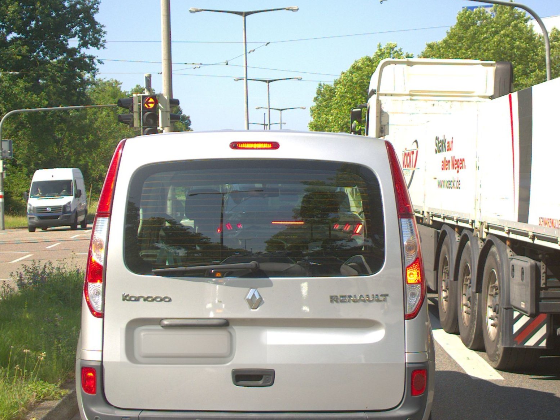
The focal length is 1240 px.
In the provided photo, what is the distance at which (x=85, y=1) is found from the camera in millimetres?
74436

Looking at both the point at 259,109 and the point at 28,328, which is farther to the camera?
the point at 259,109

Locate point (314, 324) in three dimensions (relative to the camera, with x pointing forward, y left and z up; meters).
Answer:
(5.70, -0.16, -0.52)

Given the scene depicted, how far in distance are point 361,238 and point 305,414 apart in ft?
2.81

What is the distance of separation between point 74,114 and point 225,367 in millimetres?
66974

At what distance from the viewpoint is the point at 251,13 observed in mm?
60177

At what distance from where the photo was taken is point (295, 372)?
5.68 m

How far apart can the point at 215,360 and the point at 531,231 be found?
3.74 meters

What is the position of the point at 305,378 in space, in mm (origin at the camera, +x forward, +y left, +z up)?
(5693, -118, -768)

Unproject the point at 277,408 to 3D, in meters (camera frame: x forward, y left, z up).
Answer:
(5.69, 0.01, -0.91)

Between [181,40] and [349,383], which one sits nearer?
[349,383]

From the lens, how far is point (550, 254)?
9076 millimetres

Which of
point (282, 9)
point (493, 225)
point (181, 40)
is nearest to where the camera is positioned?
point (493, 225)

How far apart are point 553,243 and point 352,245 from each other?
2191 mm

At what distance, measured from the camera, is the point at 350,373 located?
5.71 m

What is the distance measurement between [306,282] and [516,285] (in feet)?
13.8

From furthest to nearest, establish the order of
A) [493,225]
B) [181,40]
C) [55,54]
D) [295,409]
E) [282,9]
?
[55,54], [282,9], [181,40], [493,225], [295,409]

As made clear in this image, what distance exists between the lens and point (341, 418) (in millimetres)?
5731

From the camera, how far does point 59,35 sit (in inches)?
2967

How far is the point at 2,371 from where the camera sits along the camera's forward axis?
8709 millimetres

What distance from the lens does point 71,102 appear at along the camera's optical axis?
232ft

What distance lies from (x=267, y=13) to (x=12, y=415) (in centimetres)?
5430

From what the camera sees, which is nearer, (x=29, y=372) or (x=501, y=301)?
(x=29, y=372)
